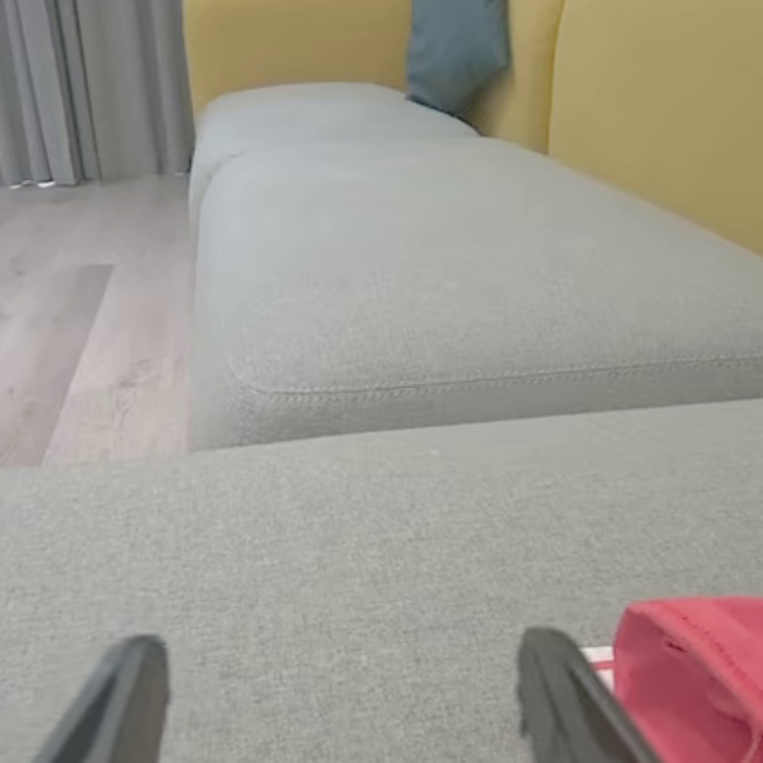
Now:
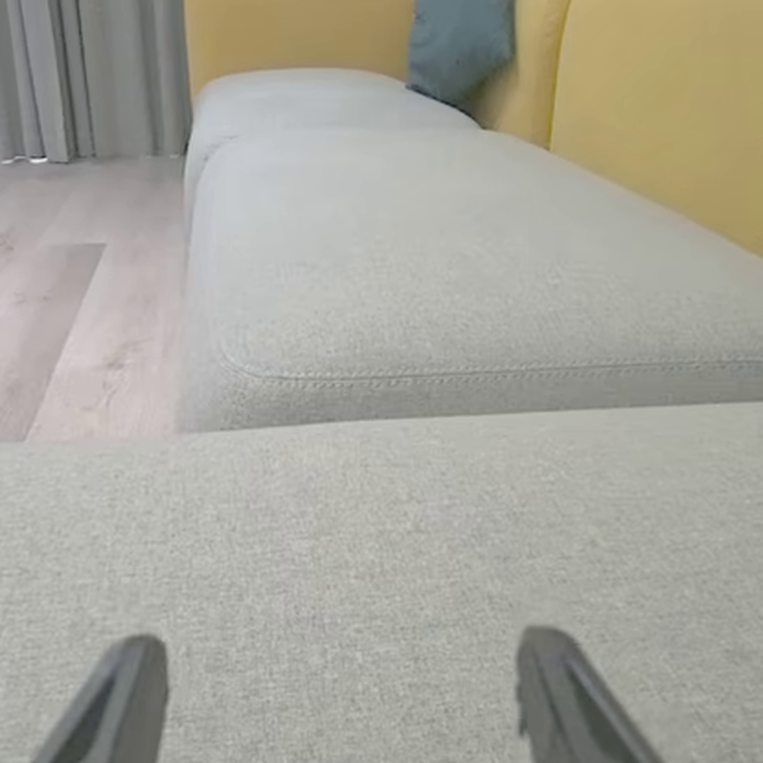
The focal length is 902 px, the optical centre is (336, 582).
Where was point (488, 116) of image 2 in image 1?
[486, 124]
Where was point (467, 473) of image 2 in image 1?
[466, 480]
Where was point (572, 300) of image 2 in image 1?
[570, 306]
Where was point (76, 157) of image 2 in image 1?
[82, 179]
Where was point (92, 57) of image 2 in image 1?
[95, 81]
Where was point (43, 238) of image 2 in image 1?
[52, 261]
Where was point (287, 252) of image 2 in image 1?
[290, 270]
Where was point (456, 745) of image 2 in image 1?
[457, 740]
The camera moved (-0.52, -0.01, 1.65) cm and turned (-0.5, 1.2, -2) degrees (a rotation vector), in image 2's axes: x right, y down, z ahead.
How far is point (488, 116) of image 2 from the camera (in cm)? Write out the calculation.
Match in image 1: (486, 124)
Lens distortion: small
Corrected for the turn = (486, 124) rotated by (0.5, -1.2, 2) degrees = (483, 121)
Parallax in x = 483 - 488 = -5 px, too small to triangulate
Depth ≈ 177.4 cm
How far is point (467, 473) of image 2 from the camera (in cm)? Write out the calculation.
Match in image 1: (466, 480)
Lens distortion: small
Corrected for the turn = (466, 480) rotated by (0.5, -1.2, 2) degrees = (451, 477)
Parallax in x = 451 - 467 = -16 px
Pixels from centre = 451 - 336 = 115 px
Depth = (focal length × move right - pixels from centre × move ahead) / parallax = (902 × (-0.52) - 115 × 1.65) / (-16) = (-469.04 - 189.75) / (-16) = -658.79 / (-16) = 41.2 cm
